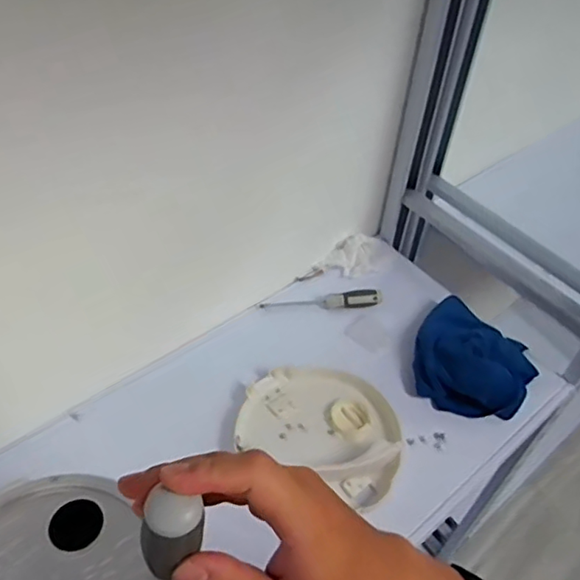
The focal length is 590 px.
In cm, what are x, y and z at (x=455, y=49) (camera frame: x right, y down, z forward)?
(23.1, -33.6, 81.1)

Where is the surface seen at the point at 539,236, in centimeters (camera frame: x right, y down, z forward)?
(38.6, -8.2, 88.8)

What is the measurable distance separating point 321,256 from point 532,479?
165.9 cm

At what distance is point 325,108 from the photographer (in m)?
0.869

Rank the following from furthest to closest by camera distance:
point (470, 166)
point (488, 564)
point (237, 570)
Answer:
point (488, 564), point (470, 166), point (237, 570)

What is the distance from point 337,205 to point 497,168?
0.259 m

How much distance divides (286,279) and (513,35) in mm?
486

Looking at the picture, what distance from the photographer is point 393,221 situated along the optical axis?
1021 millimetres

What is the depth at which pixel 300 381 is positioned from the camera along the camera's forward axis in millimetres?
807

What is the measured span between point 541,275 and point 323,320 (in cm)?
33.3

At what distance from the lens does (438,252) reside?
42.94 inches

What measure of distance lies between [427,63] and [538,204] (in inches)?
10.39

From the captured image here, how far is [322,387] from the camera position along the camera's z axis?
80.3cm

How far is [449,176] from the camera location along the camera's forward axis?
99.4 centimetres

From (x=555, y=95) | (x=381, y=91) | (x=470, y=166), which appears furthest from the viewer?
(x=470, y=166)

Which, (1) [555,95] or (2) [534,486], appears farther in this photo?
(2) [534,486]

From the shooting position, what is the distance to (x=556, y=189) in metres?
0.818

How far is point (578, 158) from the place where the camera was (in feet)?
2.486

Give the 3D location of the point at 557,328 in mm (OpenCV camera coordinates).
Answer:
(464, 66, 990)

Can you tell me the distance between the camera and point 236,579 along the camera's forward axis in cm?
29.7

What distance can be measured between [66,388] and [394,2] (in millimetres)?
690

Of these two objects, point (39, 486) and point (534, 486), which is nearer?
point (39, 486)

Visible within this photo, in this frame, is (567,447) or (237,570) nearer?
(237,570)
